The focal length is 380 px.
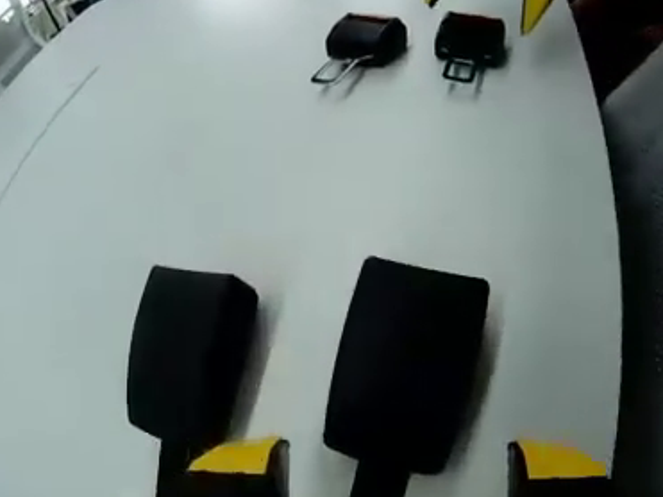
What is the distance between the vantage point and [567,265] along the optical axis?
0.153 meters

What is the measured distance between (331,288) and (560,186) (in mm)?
132

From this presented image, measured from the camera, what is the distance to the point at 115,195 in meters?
0.238

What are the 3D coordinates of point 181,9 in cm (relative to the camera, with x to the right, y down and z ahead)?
(-21.3, -31.2, 40.4)

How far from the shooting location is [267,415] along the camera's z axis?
149 millimetres

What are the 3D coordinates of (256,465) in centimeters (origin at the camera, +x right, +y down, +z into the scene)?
(-2.2, 5.6, 8.6)

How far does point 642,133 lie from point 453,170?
0.433ft

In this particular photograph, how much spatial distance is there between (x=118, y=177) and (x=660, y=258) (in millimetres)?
348

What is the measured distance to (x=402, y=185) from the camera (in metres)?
0.192

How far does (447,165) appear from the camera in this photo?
19.3cm

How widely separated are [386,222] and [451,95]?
0.346ft

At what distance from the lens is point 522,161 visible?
18.6 centimetres

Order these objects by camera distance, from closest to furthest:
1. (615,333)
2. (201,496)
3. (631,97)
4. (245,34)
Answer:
1. (201,496)
2. (615,333)
3. (631,97)
4. (245,34)

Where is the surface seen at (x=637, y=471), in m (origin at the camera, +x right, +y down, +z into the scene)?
(0.137, 0.106, 0.110)

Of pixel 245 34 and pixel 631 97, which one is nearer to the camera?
pixel 631 97

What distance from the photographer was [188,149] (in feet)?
0.792

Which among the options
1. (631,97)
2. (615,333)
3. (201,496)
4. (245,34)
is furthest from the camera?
(245,34)

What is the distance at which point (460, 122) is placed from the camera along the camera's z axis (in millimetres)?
207

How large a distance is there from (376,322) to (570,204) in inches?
4.93

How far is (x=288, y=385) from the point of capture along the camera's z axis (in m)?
0.154

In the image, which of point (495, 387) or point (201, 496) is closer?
point (201, 496)

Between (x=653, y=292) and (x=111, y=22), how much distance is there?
763mm

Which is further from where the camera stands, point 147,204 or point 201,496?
point 147,204
